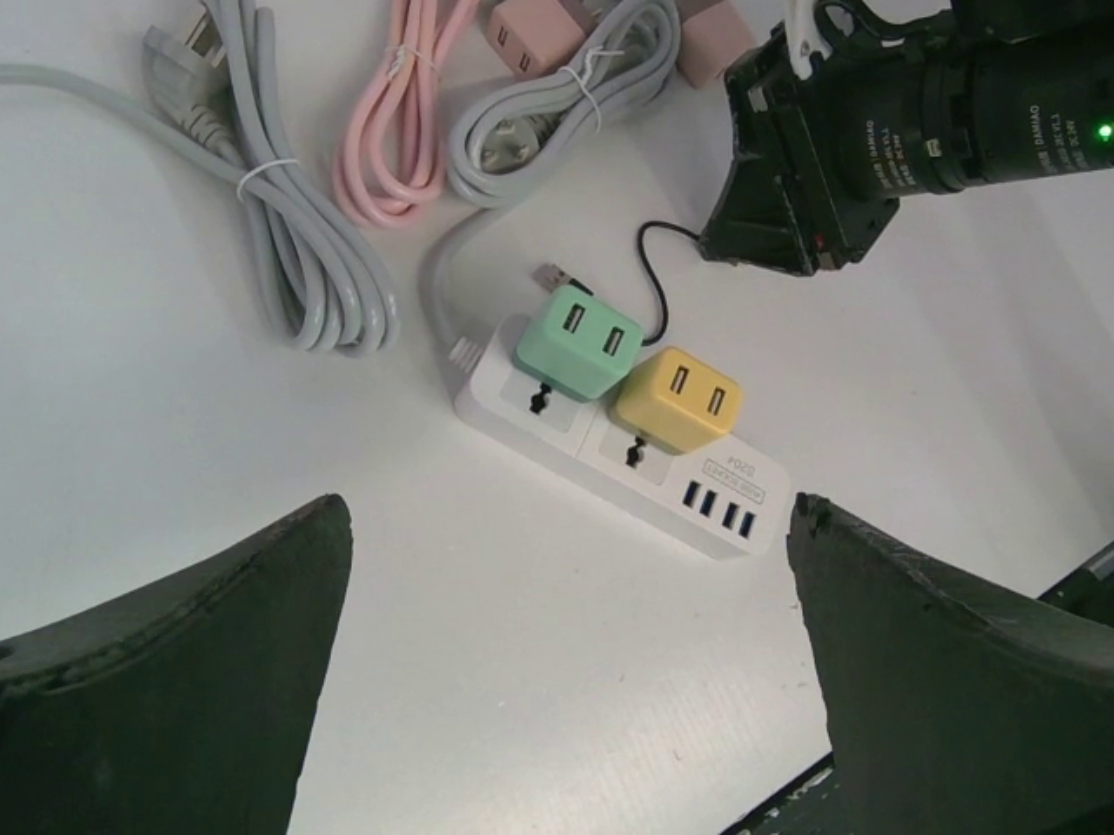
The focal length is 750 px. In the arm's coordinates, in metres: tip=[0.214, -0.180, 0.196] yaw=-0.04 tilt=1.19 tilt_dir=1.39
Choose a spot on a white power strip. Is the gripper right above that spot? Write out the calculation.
White power strip: at (712, 494)
Where the gripper would land: (424, 577)
Error right in the picture ≈ 0.125 m
Error up in the picture ≈ 0.039 m
Picture right, in the arm's axes = (cos(yaw), sin(yaw)) = (cos(-0.04), sin(-0.04)) = (0.999, -0.040)
Picture up, in the arm's axes = (-sin(yaw), cos(yaw)) = (0.040, 0.999)
Move = error right × picture right + error up × picture up = 0.125 × (0.999, -0.040) + 0.039 × (0.040, 0.999) = (0.126, 0.034) m
New position = tip + move = (0.214, -0.180) + (0.126, 0.034) = (0.340, -0.146) m
Length of the move = √(0.126² + 0.034²) = 0.131 m
Lined up (within 0.02 m)? 0.131 ≥ 0.02, so no
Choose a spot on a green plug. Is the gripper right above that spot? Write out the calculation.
Green plug: at (580, 340)
Where the gripper would land: (424, 577)
Error right in the picture ≈ 0.043 m
Error up in the picture ≈ 0.086 m
Picture right, in the arm's axes = (cos(yaw), sin(yaw)) = (cos(-0.04), sin(-0.04)) = (0.999, -0.040)
Picture up, in the arm's axes = (-sin(yaw), cos(yaw)) = (0.040, 0.999)
Move = error right × picture right + error up × picture up = 0.043 × (0.999, -0.040) + 0.086 × (0.040, 0.999) = (0.046, 0.084) m
New position = tip + move = (0.214, -0.180) + (0.046, 0.084) = (0.260, -0.096) m
Length of the move = √(0.046² + 0.084²) = 0.096 m
Lined up (within 0.02 m)? 0.096 ≥ 0.02, so no
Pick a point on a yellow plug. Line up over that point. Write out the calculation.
Yellow plug: at (677, 407)
Where the gripper would land: (424, 577)
Error right in the picture ≈ 0.085 m
Error up in the picture ≈ 0.063 m
Picture right, in the arm's axes = (cos(yaw), sin(yaw)) = (cos(-0.04), sin(-0.04)) = (0.999, -0.040)
Picture up, in the arm's axes = (-sin(yaw), cos(yaw)) = (0.040, 0.999)
Move = error right × picture right + error up × picture up = 0.085 × (0.999, -0.040) + 0.063 × (0.040, 0.999) = (0.087, 0.060) m
New position = tip + move = (0.214, -0.180) + (0.087, 0.060) = (0.301, -0.120) m
Length of the move = √(0.087² + 0.060²) = 0.106 m
Lined up already (within 0.02 m)? 0.106 ≥ 0.02, so no
